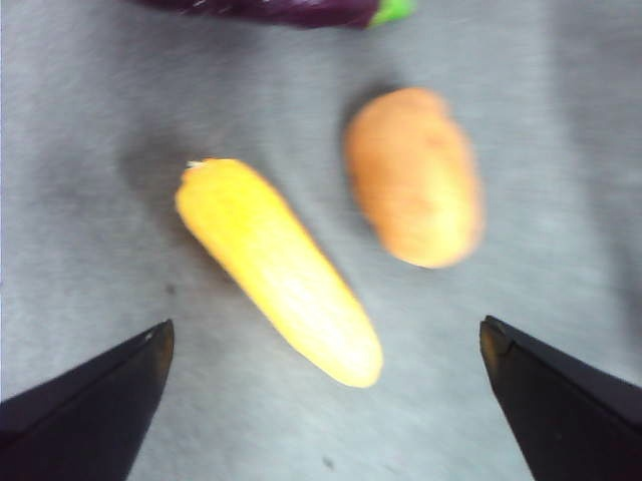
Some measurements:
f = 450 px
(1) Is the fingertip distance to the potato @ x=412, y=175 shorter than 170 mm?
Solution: Yes
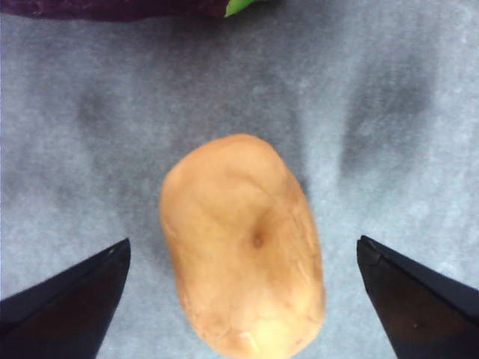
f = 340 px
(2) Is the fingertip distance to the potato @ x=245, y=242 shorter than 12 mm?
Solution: No
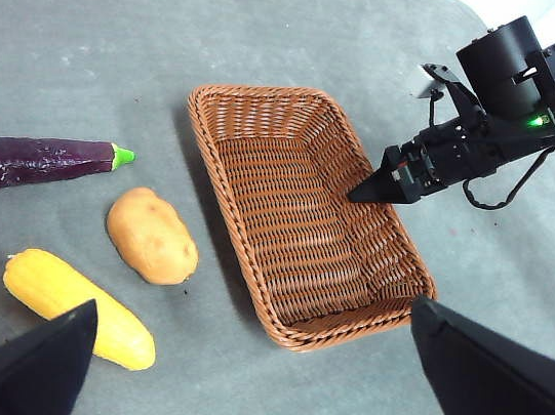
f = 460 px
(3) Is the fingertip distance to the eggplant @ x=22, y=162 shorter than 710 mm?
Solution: Yes
